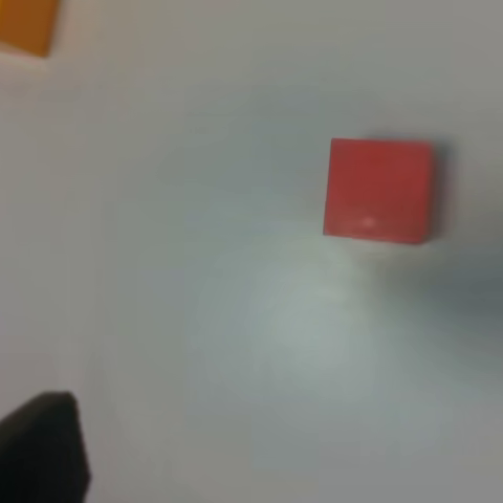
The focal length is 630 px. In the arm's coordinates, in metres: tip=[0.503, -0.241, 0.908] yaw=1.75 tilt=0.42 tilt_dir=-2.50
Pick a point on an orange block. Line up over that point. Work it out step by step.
Orange block: pixel (21, 25)
Going straight down, the gripper lands at: (400, 316)
Error right in the image ≈ -0.178 m
Error up in the image ≈ 0.139 m
Image right, in the arm's axes = (cos(yaw), sin(yaw)) = (cos(1.75), sin(1.75)) = (-0.178, 0.984)
Image up, in the arm's axes = (-sin(yaw), cos(yaw)) = (-0.984, -0.178)
Move = error right × image right + error up × image up = -0.178 × (-0.178, 0.984) + 0.139 × (-0.984, -0.178) = (-0.105, -0.200) m
Goal = tip + move = (0.503, -0.241) + (-0.105, -0.200) = (0.398, -0.441) m
Length of the move = √((-0.105)² + (-0.200)²) = 0.226 m
Lined up to begin with (within 0.02 m)? 0.226 ≥ 0.02, so no
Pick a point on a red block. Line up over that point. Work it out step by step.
Red block: pixel (379, 180)
Going straight down, the gripper lands at: (400, 316)
Error right in the image ≈ -0.005 m
Error up in the image ≈ 0.058 m
Image right, in the arm's axes = (cos(yaw), sin(yaw)) = (cos(1.75), sin(1.75)) = (-0.178, 0.984)
Image up, in the arm's axes = (-sin(yaw), cos(yaw)) = (-0.984, -0.178)
Move = error right × image right + error up × image up = -0.005 × (-0.178, 0.984) + 0.058 × (-0.984, -0.178) = (-0.056, -0.015) m
Goal = tip + move = (0.503, -0.241) + (-0.056, -0.015) = (0.447, -0.256) m
Length of the move = √((-0.056)² + (-0.015)²) = 0.058 m
Lined up to begin with (within 0.02 m)? 0.058 ≥ 0.02, so no
